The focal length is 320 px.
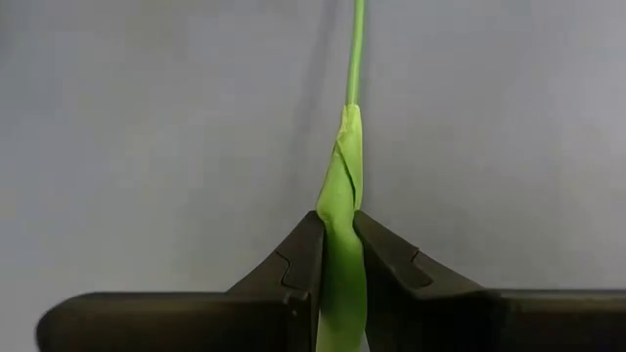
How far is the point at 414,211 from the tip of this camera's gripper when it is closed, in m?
0.03

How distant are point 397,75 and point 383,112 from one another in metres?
0.02

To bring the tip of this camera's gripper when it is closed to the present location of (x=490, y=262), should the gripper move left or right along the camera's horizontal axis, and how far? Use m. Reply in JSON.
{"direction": "right", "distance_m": 0.047}

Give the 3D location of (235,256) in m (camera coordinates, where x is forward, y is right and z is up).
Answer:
(0.125, -0.030, -0.033)

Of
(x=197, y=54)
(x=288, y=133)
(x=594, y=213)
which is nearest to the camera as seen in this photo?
(x=594, y=213)

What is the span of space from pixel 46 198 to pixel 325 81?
153 mm

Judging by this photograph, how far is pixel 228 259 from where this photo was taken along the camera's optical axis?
0.12m

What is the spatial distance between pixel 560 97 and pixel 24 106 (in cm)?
26.4

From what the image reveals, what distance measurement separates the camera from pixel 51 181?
16.2 centimetres

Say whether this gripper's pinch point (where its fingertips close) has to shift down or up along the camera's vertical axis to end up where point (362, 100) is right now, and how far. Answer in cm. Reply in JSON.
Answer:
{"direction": "up", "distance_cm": 4.8}

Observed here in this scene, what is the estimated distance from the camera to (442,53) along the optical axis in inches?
4.91

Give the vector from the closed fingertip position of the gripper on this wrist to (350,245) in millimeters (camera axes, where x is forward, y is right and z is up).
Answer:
(-22, 0, -1)

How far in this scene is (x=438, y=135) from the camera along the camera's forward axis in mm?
117

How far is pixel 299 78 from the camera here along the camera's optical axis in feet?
0.45

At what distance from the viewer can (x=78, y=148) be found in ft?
0.53

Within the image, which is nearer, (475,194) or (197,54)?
(475,194)

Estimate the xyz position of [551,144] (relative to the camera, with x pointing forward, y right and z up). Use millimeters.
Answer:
(107, 81, 10)

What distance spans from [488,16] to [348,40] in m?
0.06

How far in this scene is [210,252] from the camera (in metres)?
0.13

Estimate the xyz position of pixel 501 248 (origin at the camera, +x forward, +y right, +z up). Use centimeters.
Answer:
(10.3, 6.2, -2.5)

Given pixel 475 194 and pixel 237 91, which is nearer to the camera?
pixel 475 194

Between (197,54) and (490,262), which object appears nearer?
(490,262)

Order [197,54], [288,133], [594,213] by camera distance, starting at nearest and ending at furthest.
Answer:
[594,213] → [288,133] → [197,54]

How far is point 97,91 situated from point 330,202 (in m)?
0.15

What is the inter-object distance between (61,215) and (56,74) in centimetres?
8.6

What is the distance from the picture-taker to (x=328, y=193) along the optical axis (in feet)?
0.32

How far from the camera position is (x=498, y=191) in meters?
0.11
